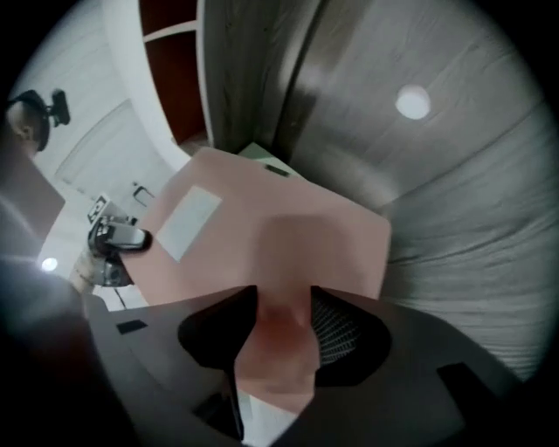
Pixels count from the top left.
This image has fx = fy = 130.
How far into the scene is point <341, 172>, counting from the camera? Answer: It's 25.4 cm away.
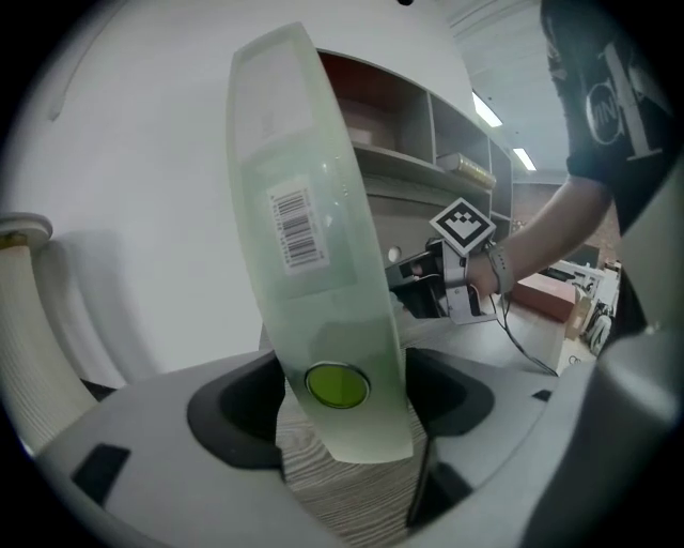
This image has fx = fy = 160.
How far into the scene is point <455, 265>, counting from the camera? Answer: It's 16.8 cm away.
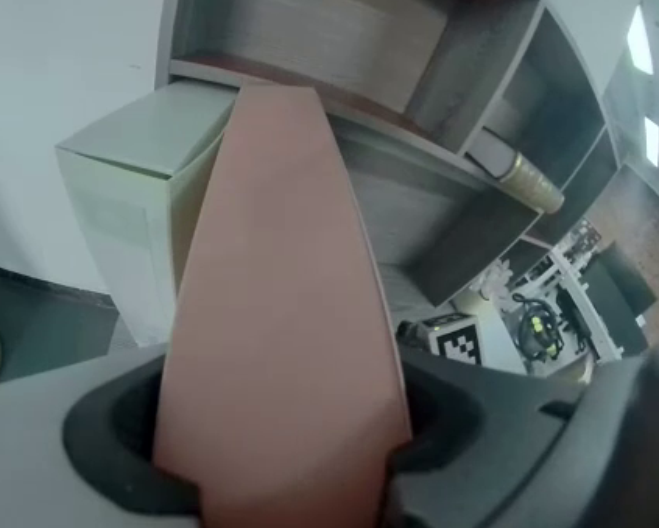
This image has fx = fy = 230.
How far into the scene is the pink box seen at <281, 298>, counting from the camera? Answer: It's 8.3 cm away.
